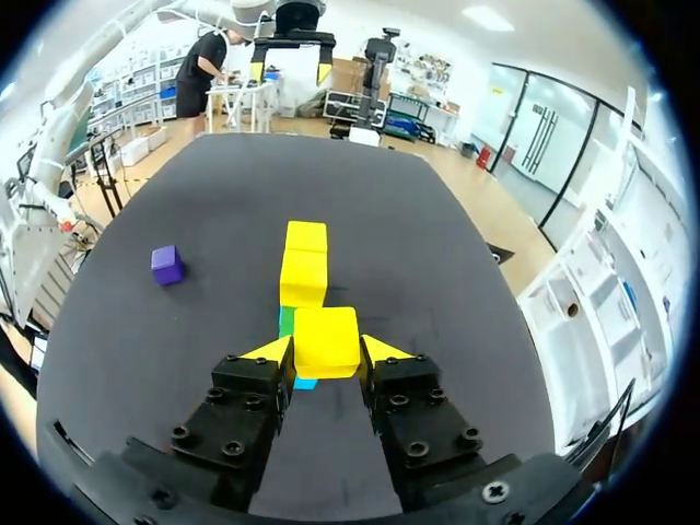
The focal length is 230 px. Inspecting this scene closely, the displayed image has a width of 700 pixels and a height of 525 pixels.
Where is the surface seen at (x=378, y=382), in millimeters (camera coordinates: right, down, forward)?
(15, 43, 70)

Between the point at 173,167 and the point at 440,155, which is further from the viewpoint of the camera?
the point at 440,155

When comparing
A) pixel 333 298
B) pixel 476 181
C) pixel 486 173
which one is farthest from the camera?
pixel 486 173

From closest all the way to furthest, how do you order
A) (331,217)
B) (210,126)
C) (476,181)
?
(331,217) → (210,126) → (476,181)

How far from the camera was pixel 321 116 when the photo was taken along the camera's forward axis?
333.9 centimetres

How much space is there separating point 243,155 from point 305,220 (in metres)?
0.261

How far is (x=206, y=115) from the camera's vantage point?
1.651m

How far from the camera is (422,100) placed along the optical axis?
2.960 meters

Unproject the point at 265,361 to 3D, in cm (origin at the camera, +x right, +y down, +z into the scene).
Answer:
(-2.7, 4.1, 7.9)

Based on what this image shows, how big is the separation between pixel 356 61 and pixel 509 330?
3488mm

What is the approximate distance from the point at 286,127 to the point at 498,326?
3464 mm

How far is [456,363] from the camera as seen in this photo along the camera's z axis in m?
0.202

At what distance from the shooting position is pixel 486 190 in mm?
2578

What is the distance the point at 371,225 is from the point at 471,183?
120.88 inches

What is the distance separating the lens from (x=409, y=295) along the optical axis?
0.846 feet

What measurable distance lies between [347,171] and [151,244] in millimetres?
379

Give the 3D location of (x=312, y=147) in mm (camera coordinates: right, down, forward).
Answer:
(-57, -263, 518)

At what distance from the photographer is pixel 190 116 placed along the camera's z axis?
4.983 feet

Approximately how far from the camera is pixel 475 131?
3.248 metres

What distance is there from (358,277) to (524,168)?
153.80 inches

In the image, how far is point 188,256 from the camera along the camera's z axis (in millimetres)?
244

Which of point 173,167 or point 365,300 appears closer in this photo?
point 365,300

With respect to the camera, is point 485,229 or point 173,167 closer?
point 173,167
